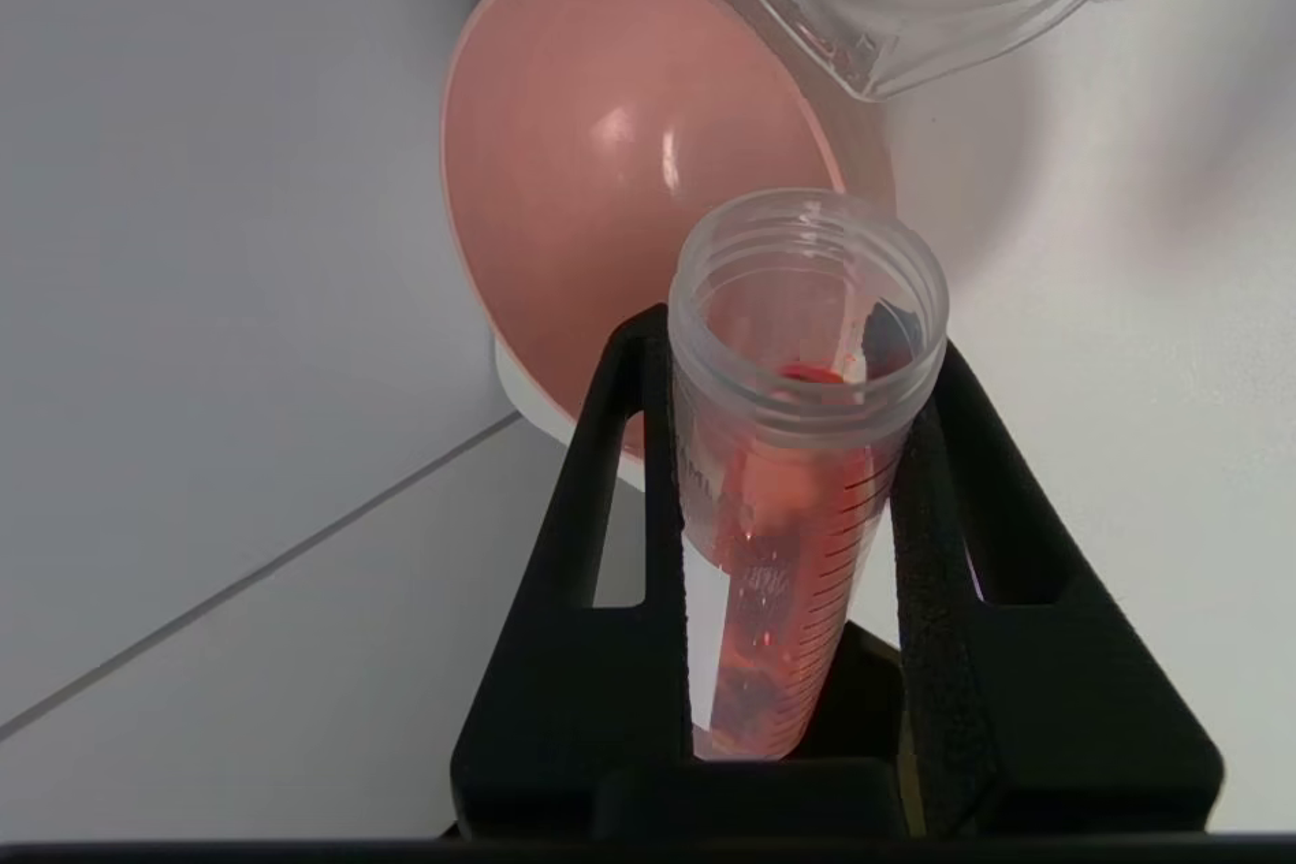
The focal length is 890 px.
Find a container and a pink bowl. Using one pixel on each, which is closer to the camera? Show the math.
Container: at (800, 458), depth ≈ 10.3 cm
Pink bowl: at (630, 116), depth ≈ 29.1 cm
Compare the depths: 10.3 < 29.1
Closer to the camera: container
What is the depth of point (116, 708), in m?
0.340
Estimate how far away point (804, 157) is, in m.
0.277
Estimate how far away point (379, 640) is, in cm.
46.6
